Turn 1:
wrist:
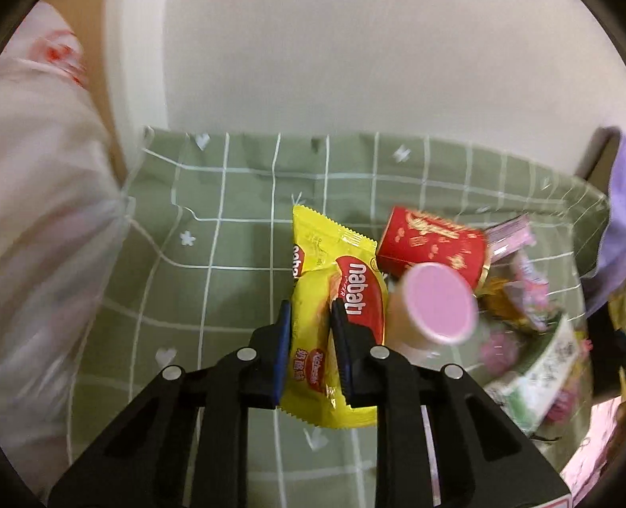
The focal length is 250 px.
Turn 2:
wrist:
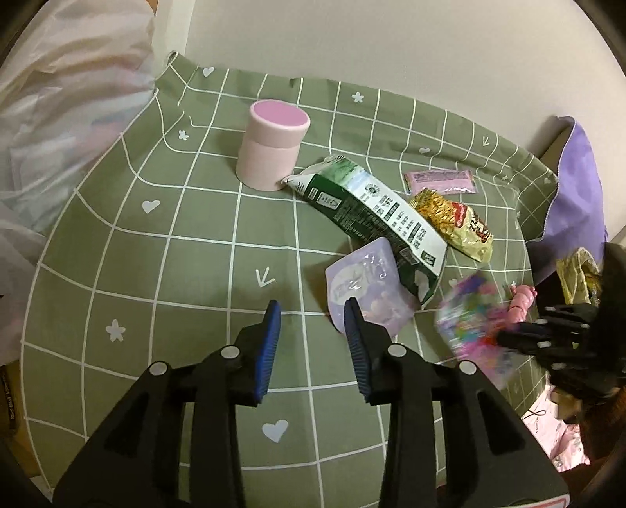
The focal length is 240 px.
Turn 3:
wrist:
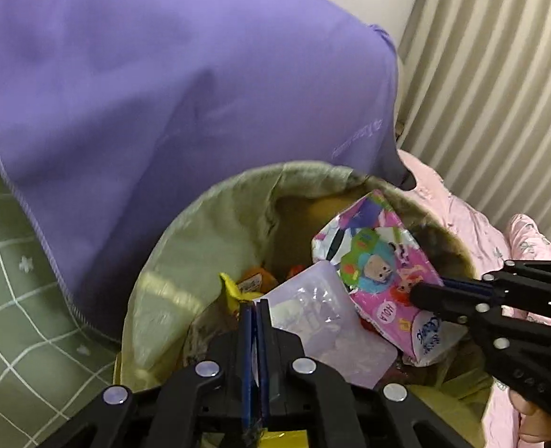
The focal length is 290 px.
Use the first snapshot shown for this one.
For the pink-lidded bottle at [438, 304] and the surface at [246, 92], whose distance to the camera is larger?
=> the surface at [246, 92]
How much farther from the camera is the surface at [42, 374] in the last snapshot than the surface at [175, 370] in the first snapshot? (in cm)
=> 7.1 centimeters
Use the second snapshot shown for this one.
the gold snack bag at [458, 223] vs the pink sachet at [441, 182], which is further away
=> the pink sachet
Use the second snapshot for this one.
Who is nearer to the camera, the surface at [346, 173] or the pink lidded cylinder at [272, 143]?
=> the pink lidded cylinder at [272, 143]
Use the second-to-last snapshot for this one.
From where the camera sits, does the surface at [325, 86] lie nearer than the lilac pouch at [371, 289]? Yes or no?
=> no
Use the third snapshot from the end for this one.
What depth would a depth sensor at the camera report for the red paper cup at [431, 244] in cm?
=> about 15.6 centimeters
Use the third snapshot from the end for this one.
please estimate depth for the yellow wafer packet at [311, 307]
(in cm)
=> about 11.2 centimeters
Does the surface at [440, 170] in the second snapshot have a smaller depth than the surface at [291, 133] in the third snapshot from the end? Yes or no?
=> no
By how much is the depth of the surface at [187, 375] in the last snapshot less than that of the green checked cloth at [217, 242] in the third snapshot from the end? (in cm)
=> 11.8 centimeters
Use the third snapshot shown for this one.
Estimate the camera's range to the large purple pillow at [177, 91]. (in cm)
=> about 16.9 centimeters
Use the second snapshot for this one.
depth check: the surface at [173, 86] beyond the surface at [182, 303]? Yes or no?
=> yes
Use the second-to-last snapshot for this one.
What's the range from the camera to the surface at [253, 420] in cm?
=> about 10.7 centimeters
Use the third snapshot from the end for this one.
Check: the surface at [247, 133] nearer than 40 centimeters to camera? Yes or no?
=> yes
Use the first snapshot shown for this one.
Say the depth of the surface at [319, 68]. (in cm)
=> about 15.1 centimeters
